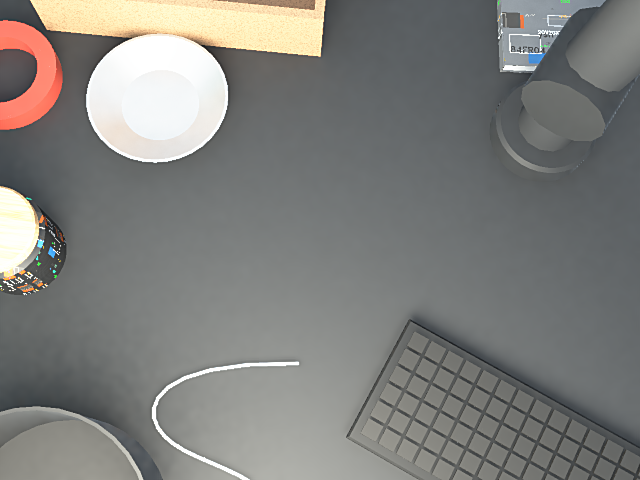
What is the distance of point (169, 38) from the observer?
832 mm

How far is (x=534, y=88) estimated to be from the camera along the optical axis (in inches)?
27.21

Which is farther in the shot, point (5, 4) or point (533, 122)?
point (5, 4)

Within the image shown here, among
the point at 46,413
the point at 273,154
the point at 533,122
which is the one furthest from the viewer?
the point at 273,154

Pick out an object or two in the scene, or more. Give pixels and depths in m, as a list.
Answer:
- plate (157, 97): 0.833 m

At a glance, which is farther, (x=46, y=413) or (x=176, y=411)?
(x=176, y=411)

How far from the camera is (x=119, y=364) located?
761mm

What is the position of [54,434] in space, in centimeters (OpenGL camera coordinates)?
(-25.0, -18.4, -73.7)

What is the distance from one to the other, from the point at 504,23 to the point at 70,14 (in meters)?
0.466

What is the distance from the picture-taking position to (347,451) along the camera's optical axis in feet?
2.453

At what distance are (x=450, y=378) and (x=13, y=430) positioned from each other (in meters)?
0.409

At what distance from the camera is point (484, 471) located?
2.399 feet

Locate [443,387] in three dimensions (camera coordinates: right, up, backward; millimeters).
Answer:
(119, -142, -750)

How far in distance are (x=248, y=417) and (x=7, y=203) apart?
0.977ft

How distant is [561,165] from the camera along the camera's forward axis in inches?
31.38

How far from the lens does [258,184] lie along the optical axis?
0.816m

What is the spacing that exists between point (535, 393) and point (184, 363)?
0.342m

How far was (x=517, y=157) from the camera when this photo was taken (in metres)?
0.799
